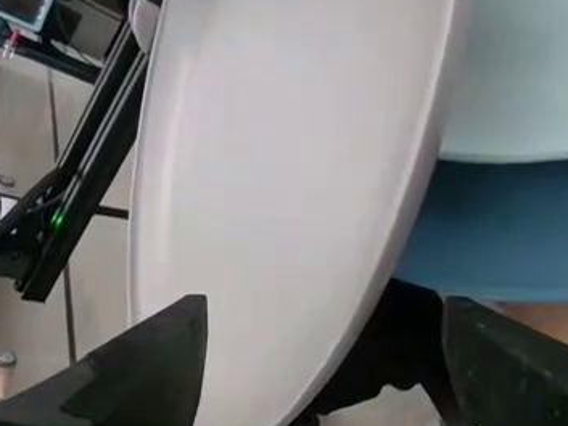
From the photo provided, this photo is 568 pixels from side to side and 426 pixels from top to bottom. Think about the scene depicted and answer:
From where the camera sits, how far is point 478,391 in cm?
9.0

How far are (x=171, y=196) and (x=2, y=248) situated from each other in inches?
6.87

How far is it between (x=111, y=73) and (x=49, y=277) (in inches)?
6.51

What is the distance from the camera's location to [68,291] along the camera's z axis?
8.068ft

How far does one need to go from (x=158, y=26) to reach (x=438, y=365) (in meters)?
0.253

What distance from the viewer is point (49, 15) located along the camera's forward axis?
197.3 centimetres

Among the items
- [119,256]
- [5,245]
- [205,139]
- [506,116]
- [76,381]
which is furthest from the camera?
[119,256]

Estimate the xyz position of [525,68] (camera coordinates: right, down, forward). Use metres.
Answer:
(0.065, -0.039, 0.141)

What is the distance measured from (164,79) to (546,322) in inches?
9.80

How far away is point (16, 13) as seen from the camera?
1.839 metres

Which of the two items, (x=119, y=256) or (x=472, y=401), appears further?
(x=119, y=256)

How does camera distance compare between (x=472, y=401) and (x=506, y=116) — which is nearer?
(x=472, y=401)

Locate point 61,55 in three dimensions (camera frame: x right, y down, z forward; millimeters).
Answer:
(-871, -618, 2036)

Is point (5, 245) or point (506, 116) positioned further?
point (5, 245)

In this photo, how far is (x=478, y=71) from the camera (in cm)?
15.2

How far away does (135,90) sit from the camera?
344mm

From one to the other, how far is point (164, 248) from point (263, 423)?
149mm

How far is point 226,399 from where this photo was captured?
163 millimetres

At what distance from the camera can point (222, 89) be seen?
0.835ft

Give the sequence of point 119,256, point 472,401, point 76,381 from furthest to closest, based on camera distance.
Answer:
point 119,256
point 472,401
point 76,381

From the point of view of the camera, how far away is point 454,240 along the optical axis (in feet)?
0.439

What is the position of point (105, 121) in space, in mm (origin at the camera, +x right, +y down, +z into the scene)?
(-124, -64, 361)

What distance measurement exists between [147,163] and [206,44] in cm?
7.8
